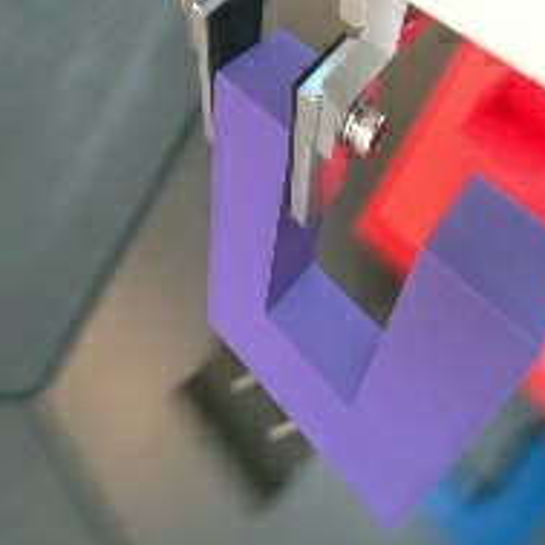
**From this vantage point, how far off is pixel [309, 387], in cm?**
roughly 17.4 cm

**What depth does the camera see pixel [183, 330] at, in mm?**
roughly 477 mm

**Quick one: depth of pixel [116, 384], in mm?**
roughly 495 mm

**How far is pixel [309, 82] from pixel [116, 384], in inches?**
roughly 17.4 in

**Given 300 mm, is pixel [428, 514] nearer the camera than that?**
no

